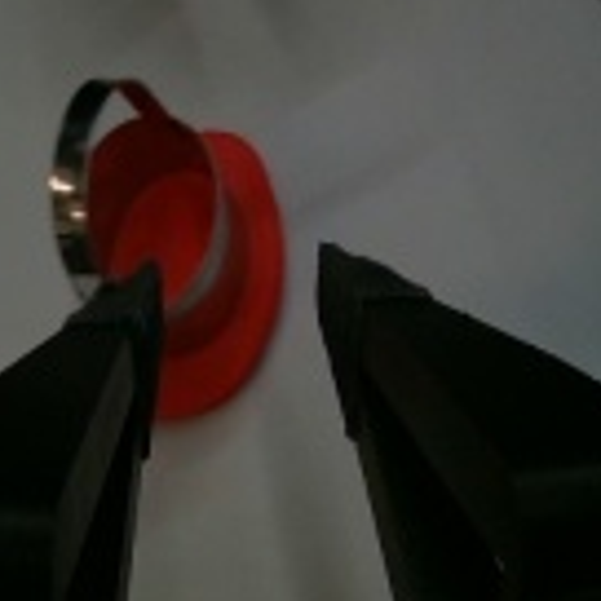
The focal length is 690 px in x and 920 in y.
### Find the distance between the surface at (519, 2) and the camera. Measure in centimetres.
Approximately 23.9 cm.

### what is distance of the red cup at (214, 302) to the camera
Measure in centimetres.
Approximately 21.6 cm.

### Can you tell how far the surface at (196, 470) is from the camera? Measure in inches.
Approximately 8.7 in.

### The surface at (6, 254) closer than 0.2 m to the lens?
No.

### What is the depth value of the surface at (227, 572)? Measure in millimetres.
Approximately 211 mm.

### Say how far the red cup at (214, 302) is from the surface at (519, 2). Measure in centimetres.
Approximately 12.8 cm.

